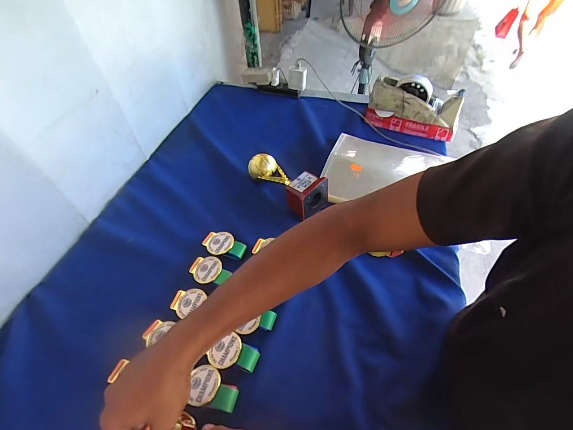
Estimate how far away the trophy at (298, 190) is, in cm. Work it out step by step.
Edges: (255, 154), (322, 209)
Actual size ≈ 17.5 cm
Apparent size = √((322 - 255)² + (209 - 154)²) = 87 px
Focal length ≈ 290 px
Depth = focal length · actual size / apparent size = 290 · 17.5 / 87 = 58.3 cm
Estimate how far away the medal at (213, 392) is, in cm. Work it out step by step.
Edges: (190, 383), (239, 393)
Actual size ≈ 6.5 cm
Apparent size = √((239 - 190)² + (393 - 383)²) = 50 px
Depth = focal length · actual size / apparent size = 290 · 6.5 / 50 = 37.7 cm
